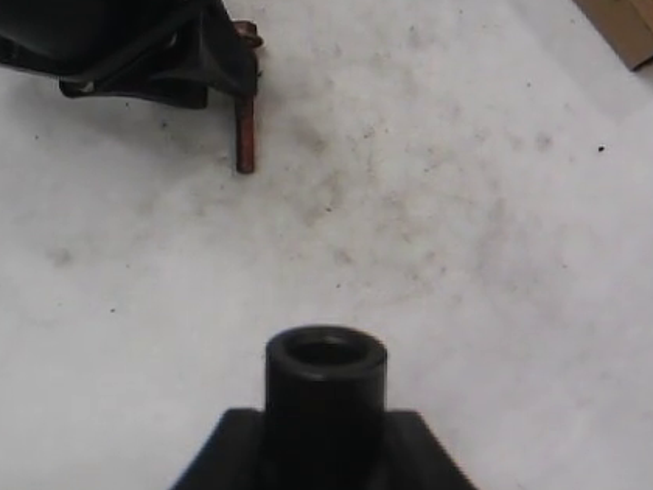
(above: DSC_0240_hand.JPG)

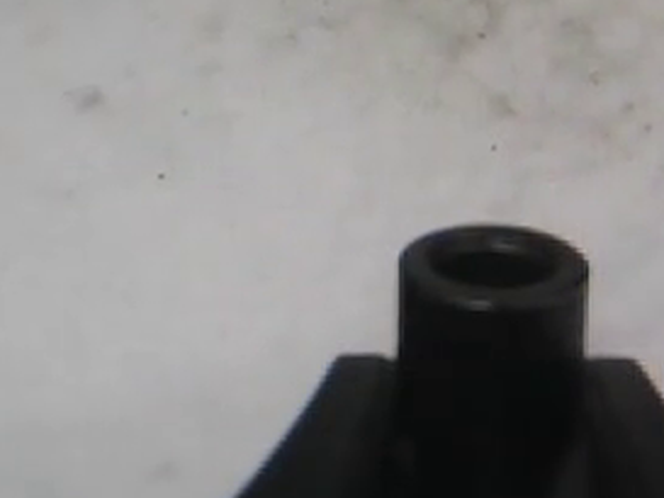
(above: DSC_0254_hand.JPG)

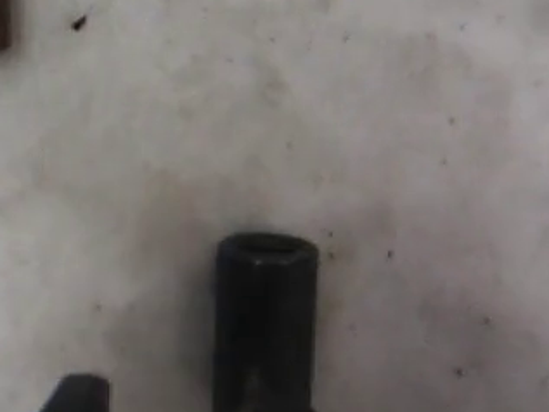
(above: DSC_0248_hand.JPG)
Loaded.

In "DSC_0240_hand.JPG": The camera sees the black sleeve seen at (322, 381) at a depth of ten centimetres.
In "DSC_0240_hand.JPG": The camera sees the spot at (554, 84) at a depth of forty-one centimetres.
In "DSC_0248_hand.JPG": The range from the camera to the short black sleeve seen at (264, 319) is fifteen centimetres.
